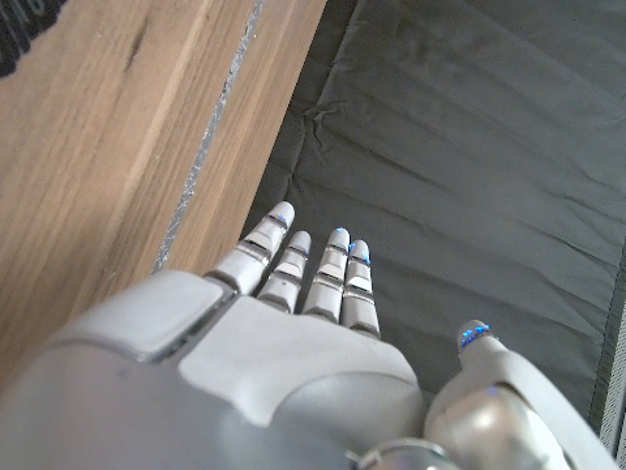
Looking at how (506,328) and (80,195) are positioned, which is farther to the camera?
(506,328)

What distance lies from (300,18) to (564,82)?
62.8 centimetres

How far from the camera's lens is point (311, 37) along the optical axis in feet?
1.888

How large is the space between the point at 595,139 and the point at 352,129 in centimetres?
58.4

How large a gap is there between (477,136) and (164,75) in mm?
620

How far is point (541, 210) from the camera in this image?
0.605 meters

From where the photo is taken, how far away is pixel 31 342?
178mm

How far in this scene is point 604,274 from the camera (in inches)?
23.50

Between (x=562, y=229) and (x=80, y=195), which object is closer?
(x=80, y=195)

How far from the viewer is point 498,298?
576 mm

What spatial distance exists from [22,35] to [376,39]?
0.633 m

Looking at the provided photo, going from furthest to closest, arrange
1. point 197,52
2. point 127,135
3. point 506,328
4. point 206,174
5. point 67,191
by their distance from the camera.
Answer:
point 506,328 → point 206,174 → point 197,52 → point 127,135 → point 67,191

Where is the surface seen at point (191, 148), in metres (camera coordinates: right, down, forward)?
(-0.108, -0.072, 0.279)

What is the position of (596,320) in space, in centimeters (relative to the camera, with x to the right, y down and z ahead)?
(63.3, 17.6, 58.4)

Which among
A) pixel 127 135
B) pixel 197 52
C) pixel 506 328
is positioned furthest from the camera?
pixel 506 328

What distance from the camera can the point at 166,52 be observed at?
0.677 ft

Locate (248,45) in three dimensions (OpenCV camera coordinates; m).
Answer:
(-0.066, -0.185, 0.324)

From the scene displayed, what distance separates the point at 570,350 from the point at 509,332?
0.499 ft

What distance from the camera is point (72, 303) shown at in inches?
7.80

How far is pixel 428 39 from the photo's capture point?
628 millimetres

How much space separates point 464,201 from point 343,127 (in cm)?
29.4

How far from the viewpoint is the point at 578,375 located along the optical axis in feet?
1.863

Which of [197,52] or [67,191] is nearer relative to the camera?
[67,191]
